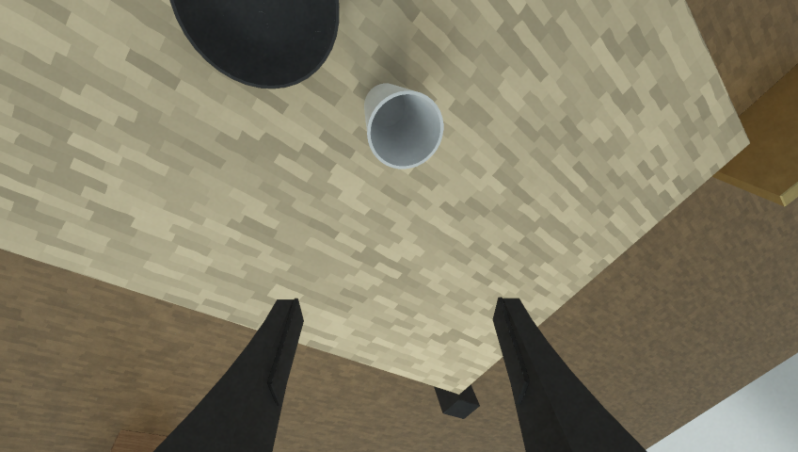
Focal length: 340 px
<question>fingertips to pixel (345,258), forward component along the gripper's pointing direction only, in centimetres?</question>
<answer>Pixel (345,258): 29.5 centimetres.</answer>
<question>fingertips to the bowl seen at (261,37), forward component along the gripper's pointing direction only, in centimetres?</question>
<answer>The bowl seen at (261,37): 29.6 centimetres.</answer>
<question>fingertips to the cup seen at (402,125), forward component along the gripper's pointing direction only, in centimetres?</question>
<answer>The cup seen at (402,125): 30.6 centimetres.</answer>
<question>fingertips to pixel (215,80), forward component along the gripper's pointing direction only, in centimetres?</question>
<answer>Pixel (215,80): 28.6 centimetres.</answer>
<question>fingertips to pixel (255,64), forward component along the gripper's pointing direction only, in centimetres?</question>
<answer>Pixel (255,64): 27.9 centimetres.</answer>
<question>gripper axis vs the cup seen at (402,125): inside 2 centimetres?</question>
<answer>Nope.</answer>
